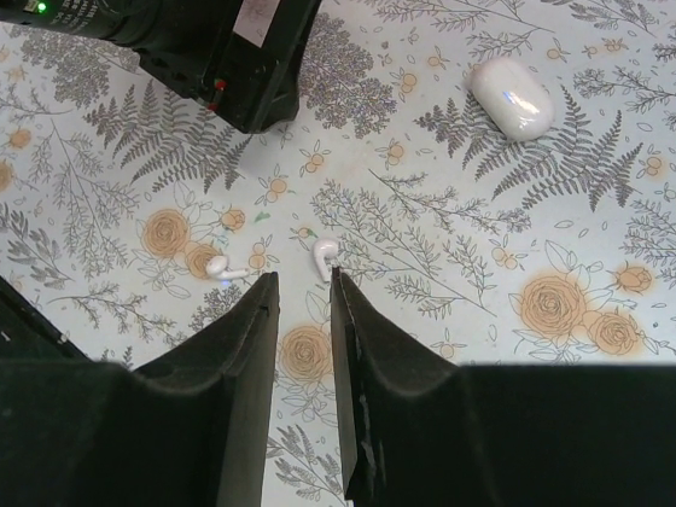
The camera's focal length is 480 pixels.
### Fingertips: closer than 0.1 metres to the earbud at x=325, y=248? Return a boolean.
False

